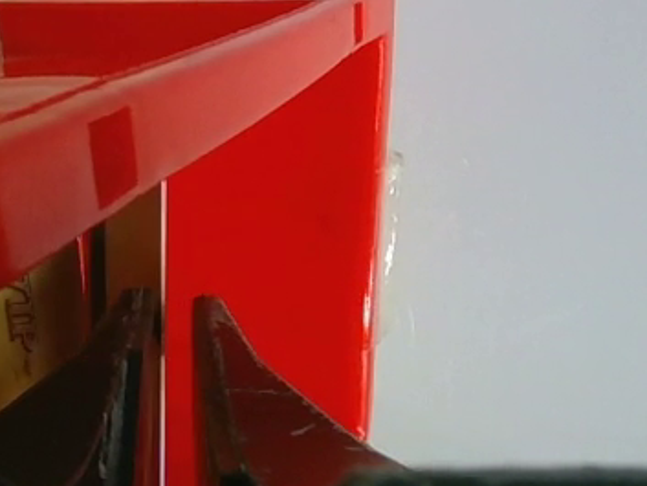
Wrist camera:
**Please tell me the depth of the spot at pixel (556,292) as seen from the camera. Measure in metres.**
Roughly 0.338 m.

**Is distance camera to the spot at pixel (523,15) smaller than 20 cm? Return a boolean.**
False

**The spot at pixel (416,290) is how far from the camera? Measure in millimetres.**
Roughly 355 mm.

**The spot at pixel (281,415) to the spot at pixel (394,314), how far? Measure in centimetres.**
Roughly 28.1 cm.

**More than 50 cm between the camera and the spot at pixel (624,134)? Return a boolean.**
False

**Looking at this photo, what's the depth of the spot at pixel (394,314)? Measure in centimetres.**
Roughly 36.7 cm.

